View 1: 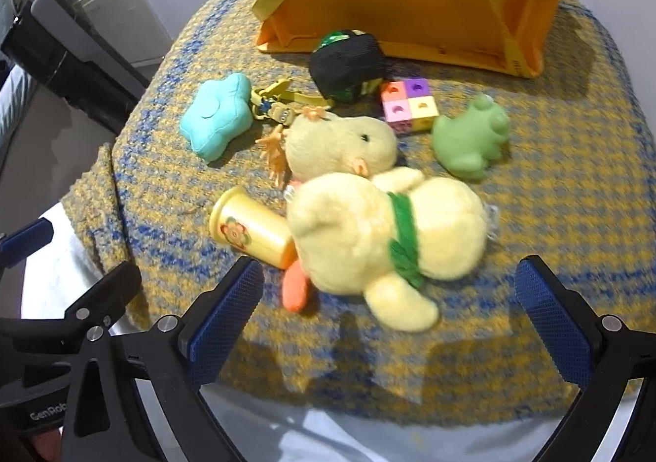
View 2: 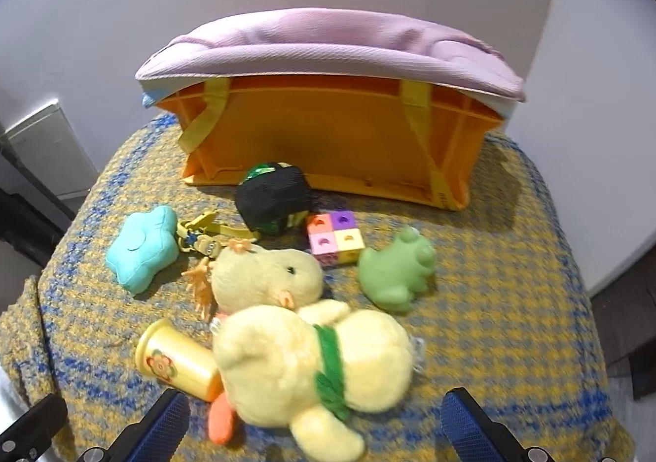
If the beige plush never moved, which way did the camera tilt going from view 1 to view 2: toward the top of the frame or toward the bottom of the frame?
toward the top of the frame
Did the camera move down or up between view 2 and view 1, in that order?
down
